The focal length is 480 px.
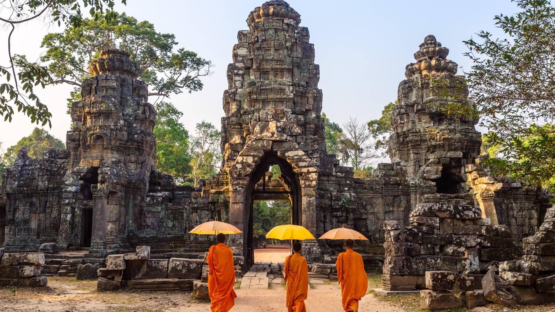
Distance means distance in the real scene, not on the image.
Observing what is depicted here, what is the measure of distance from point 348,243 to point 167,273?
14.0ft

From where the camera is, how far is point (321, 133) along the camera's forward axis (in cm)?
1809

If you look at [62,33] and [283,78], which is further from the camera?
[62,33]

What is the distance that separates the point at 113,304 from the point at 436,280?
5383 millimetres

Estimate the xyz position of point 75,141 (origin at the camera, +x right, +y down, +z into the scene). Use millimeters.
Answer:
(-7807, -554, 18703)

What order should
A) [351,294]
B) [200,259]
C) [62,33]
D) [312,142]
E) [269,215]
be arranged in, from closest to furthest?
[351,294], [200,259], [312,142], [62,33], [269,215]

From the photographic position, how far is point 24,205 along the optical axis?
59.0 ft

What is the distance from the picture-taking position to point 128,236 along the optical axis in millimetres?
17047

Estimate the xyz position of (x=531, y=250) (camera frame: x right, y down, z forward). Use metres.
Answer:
(4.21, 1.57, 8.01)

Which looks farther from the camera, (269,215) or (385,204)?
(269,215)

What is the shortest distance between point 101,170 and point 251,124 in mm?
5139

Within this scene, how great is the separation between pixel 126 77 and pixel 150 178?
4.08 metres

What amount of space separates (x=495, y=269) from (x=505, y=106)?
314 cm

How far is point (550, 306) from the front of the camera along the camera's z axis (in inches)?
288

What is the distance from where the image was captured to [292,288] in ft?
23.5

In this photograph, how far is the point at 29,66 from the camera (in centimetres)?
660

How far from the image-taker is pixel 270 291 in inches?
392

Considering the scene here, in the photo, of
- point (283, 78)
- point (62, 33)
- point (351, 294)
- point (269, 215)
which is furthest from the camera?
point (269, 215)

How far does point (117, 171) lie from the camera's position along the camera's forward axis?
53.1ft

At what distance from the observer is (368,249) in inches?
616

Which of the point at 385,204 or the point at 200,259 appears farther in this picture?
the point at 385,204

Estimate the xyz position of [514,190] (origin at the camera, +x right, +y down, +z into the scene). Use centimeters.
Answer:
(789, 114, 1606)

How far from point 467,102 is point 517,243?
4933mm
